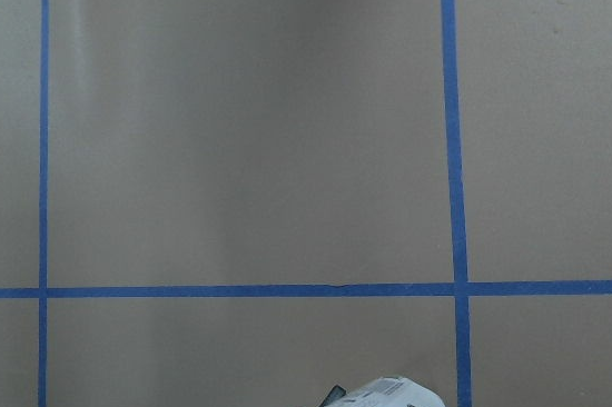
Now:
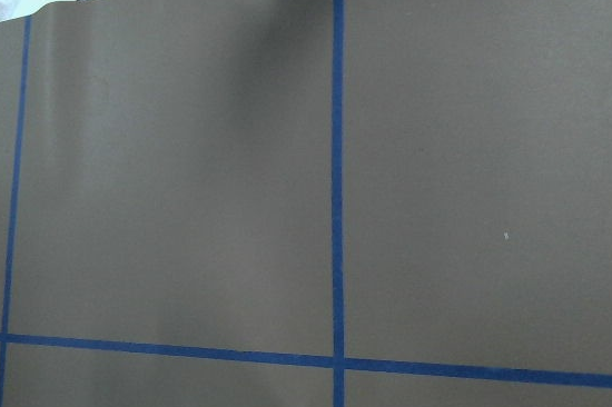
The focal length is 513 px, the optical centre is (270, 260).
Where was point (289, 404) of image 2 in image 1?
[403, 340]
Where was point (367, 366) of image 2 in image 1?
[497, 290]
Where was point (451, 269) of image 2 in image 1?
[596, 172]
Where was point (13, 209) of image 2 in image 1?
[43, 145]
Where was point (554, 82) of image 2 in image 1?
out of view
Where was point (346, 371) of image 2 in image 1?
[471, 298]
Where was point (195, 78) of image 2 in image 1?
out of view
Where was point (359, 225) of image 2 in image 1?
[479, 129]
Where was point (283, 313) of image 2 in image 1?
[388, 237]
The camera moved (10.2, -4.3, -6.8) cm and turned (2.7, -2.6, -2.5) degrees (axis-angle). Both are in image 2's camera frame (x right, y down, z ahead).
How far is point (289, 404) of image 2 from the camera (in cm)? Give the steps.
Match in image 1: (403, 340)
Lens distortion: small
With the camera's turn undone = (403, 340) rotated by (-2.7, 2.6, 2.5) degrees = (425, 373)
Parallax in x = 425 - 289 = 136 px
Pixels from centre = 425 - 270 = 155 px
Depth = (focal length · move right - pixels from centre · move ahead) / parallax = (513 · 10.2 - 155 · (-6.8)) / 136 = (5232.6 - (-1054)) / 136 = 6286.6 / 136 = 46.2 cm
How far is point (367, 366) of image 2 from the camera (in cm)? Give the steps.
Match in image 1: (497, 290)
Lens distortion: small
With the camera's turn undone = (497, 290) rotated by (-2.7, 2.6, 2.5) degrees = (524, 326)
Parallax in x = 524 - 367 = 157 px
Pixels from centre = 524 - 270 = 254 px
Depth = (focal length · move right - pixels from centre · move ahead) / parallax = (513 · 10.2 - 254 · (-6.8)) / 157 = (5232.6 - (-1727.2)) / 157 = 6959.8 / 157 = 44.3 cm
